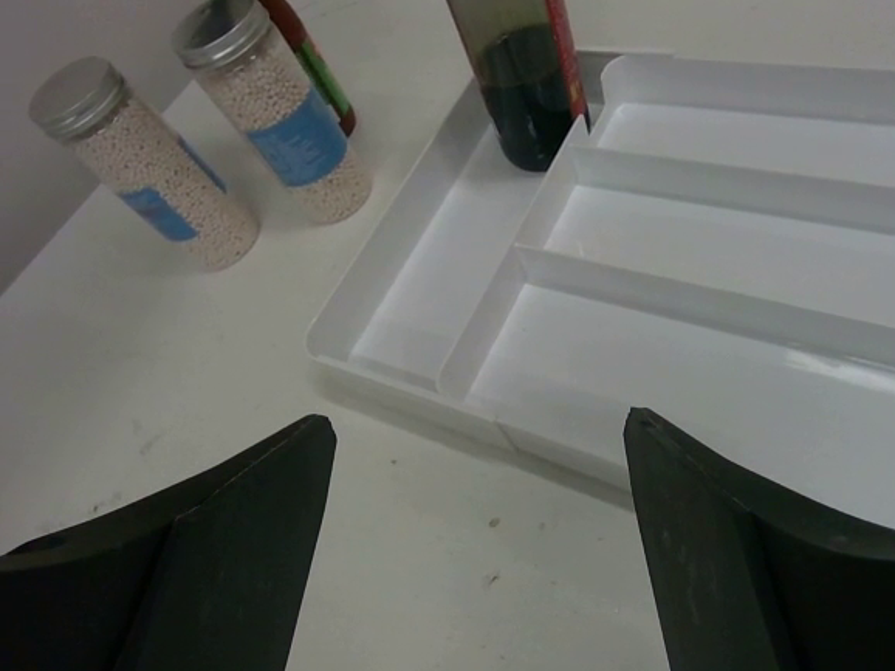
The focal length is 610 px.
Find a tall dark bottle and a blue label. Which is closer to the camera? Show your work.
Tall dark bottle: pixel (511, 14), depth ≈ 32.5 cm
Blue label: pixel (304, 146), depth ≈ 40.3 cm
Comparison: 32.5 < 40.3
Closer: tall dark bottle
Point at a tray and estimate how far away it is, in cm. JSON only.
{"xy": [751, 262], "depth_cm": 33.5}
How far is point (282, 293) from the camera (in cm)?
43.8
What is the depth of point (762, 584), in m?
0.073
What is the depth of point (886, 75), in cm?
33.2
